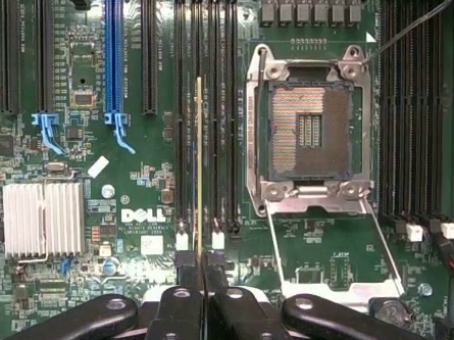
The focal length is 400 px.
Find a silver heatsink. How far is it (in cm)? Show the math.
Location: (44, 214)
Opposite edges: (4, 220), (83, 218)
Apparent size = √((83 − 4)² + (220 − 218)²) = 79 px
Actual size ≈ 4.5 cm
Depth = focal length × actual size ÷ apparent size = 400 × 4.5 ÷ 79 = 22.8 cm
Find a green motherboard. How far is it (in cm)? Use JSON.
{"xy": [133, 165], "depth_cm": 24.1}
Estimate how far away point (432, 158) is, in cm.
24.1
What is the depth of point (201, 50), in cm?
23.7
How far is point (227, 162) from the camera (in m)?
0.24
